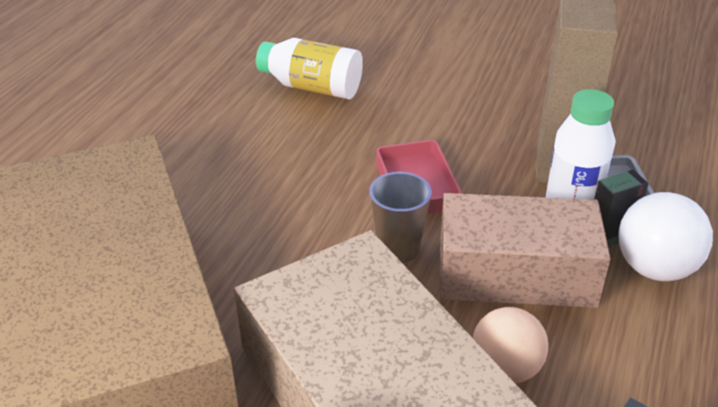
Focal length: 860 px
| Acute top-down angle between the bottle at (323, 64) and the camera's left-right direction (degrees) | 21 |
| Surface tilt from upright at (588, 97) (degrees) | 90 |
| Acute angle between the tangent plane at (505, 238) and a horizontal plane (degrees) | 0 |
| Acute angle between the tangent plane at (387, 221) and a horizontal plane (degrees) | 83 |
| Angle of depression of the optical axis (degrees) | 40 |
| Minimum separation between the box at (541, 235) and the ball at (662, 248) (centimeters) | 1.7 |
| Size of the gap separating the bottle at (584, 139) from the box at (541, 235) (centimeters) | 1.8 |
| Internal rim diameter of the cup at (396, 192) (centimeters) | 4.2 |
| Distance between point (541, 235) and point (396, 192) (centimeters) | 12.0 |
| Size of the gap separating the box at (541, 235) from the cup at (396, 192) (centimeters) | 1.1 |
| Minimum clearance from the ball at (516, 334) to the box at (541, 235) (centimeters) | 3.7 |
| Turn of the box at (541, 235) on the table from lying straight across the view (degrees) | 4 |
